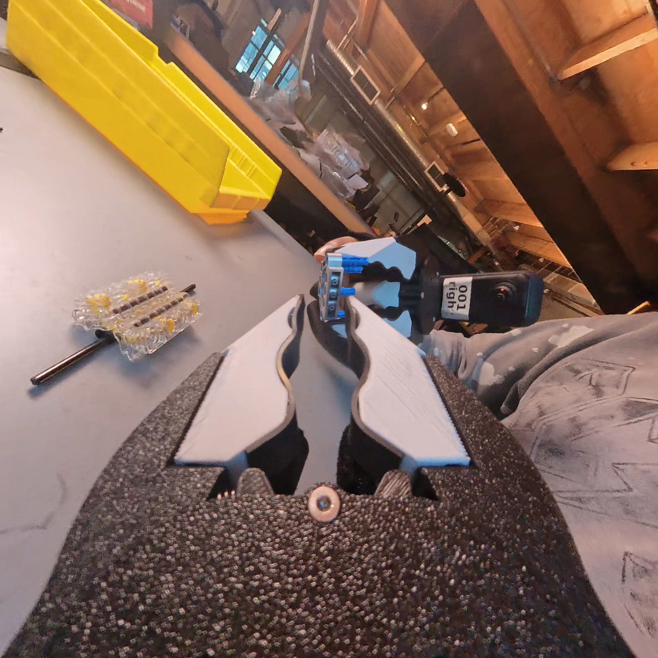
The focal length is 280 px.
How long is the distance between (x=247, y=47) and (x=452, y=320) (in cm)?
640.8

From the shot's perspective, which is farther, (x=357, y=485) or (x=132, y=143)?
(x=132, y=143)

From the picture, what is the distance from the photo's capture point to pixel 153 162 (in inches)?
13.66

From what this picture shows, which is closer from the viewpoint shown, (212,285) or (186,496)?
(186,496)

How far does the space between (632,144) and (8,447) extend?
503.3cm

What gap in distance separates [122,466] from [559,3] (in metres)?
4.597

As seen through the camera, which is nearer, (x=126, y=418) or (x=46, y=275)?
(x=126, y=418)

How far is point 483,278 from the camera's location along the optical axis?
242 mm

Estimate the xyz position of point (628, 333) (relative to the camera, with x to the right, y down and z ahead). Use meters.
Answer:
(0.304, 0.005, 0.281)

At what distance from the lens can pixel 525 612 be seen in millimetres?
40

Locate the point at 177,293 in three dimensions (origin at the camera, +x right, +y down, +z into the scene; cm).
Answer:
(-12.1, -2.8, 22.1)

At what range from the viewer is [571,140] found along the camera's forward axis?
3125 millimetres

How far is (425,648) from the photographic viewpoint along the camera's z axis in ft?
0.122

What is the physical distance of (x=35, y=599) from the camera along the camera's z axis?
9.3 cm

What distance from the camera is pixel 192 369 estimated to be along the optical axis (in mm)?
203

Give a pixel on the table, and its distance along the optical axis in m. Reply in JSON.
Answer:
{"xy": [106, 249], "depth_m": 0.223}

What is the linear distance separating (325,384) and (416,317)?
13.3cm

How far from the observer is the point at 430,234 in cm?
148.8
